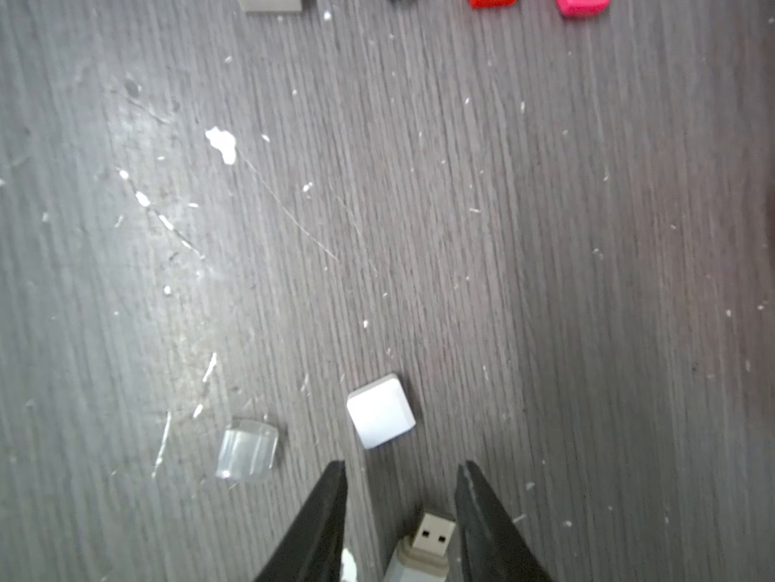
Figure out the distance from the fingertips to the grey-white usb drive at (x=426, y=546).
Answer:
I'd put it at 3.8 centimeters.
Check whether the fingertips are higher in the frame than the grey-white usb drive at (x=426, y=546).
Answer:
Yes.
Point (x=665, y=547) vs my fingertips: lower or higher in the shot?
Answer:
Point (x=665, y=547) is lower in the shot.
